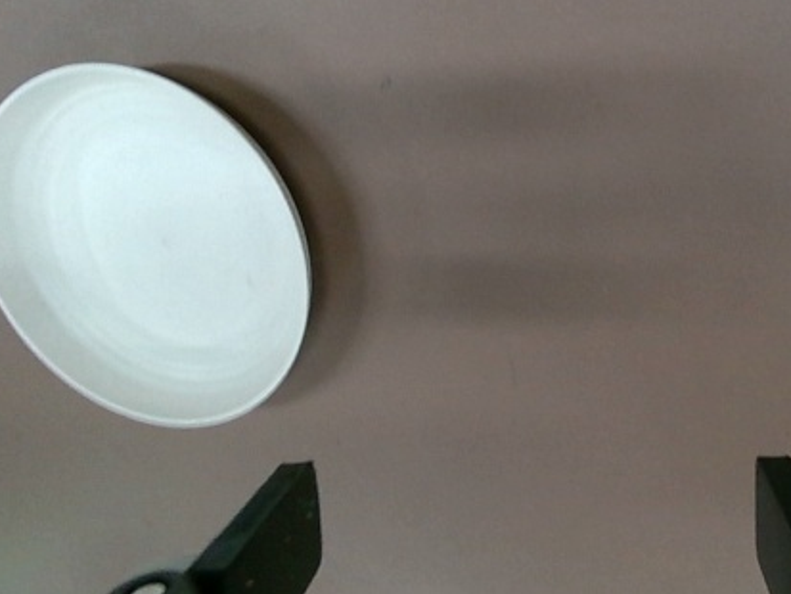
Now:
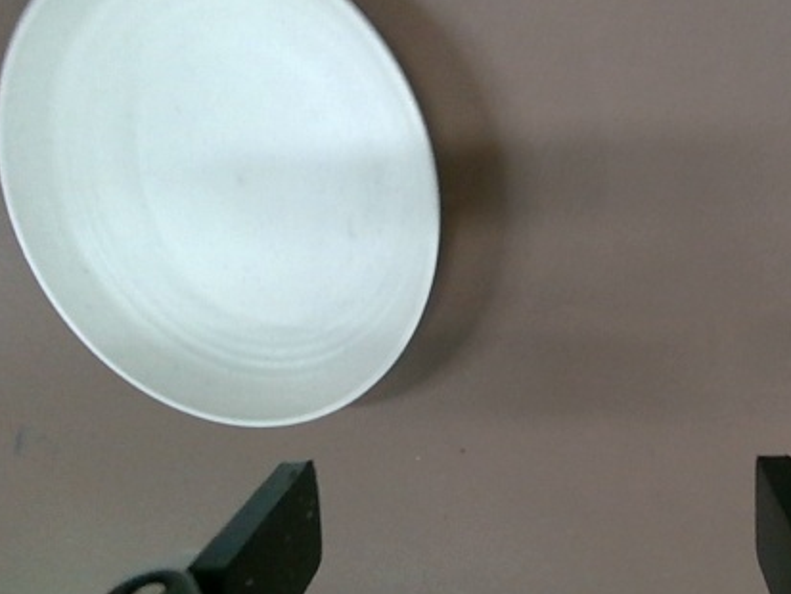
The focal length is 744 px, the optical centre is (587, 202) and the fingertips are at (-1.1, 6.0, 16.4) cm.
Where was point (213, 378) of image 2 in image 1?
[148, 387]
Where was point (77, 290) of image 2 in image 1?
[36, 317]
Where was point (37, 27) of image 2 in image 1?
out of view
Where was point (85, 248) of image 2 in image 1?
[41, 285]
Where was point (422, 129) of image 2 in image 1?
[295, 209]
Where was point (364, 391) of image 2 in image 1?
[267, 397]
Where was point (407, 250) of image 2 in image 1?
[291, 297]
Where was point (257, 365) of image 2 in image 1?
[183, 377]
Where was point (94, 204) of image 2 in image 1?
[49, 252]
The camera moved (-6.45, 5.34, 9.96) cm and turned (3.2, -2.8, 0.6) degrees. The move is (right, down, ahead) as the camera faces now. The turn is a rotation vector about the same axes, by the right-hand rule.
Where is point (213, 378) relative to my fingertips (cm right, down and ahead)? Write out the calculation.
In image 1: (148, 387)
Lens distortion: small
Without the rotation = (148, 387) rotated by (-3.2, 2.8, -0.6) degrees = (191, 430)
Disparity in y = 430 - 378 = 52 px
Pixels from centre = 430 - 202 = 228 px
Depth = (focal length × move down - pixels from centre × move ahead) / disparity = (744 × 5.34 - 228 × 9.96) / 52 = (3972.96 - 2270.88) / 52 = 1702.08 / 52 = 32.7 cm
Right of the camera ≈ -16.6 cm
Down from the camera ≈ 7.8 cm
From the fingertips = (right, down, depth) - fingertips = (-16.6, 7.8, 32.7) - (-1.1, 6.0, 16.4) = (-15.5, 1.8, 16.3) cm
Between the fingers? no
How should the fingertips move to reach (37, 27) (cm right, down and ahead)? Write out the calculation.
In image 1: out of view, so can't triangulate
Estimated depth ≈ 28.5 cm
Right of the camera ≈ -21.4 cm
Down from the camera ≈ -6.8 cm
From the fingertips = (right, down, depth) - fingertips = (-21.4, -6.8, 28.5) - (-1.1, 6.0, 16.4) = (-20.3, -12.8, 12.1) cm
Between the fingers? no
